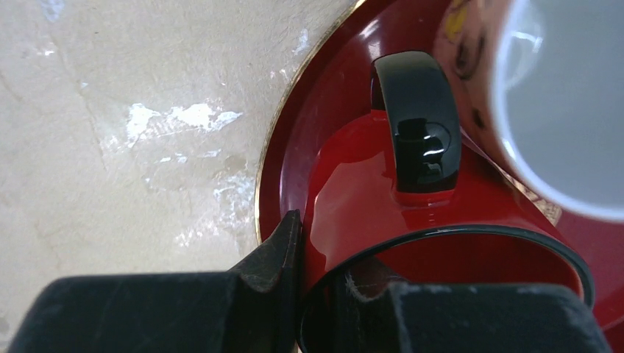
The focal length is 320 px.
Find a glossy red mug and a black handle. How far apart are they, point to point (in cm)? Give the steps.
Glossy red mug: at (414, 204), depth ≈ 8.7 cm
Black handle: at (410, 88), depth ≈ 8.2 cm
Difference in the image plane ≈ 3.0 cm
Depth difference = 8.7 - 8.2 = 0.5 cm
Total distance = sqrt(difference in the image plane^2 + depth difference^2) = sqrt(3.0^2 + 0.5^2) = 3.0 cm
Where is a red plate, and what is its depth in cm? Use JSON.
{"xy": [384, 27], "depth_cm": 15.8}
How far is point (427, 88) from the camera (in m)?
0.08
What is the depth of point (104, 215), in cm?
21.9
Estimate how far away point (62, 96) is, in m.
0.18
